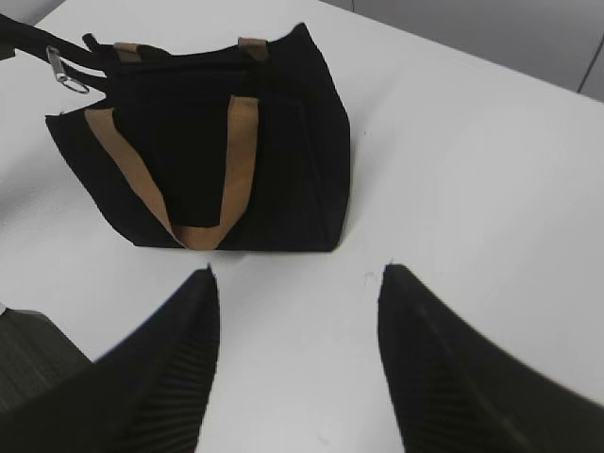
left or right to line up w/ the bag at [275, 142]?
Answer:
left
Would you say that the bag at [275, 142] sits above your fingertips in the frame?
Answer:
yes
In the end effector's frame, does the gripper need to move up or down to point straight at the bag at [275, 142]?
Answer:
down
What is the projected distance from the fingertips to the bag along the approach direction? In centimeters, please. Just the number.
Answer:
28.9
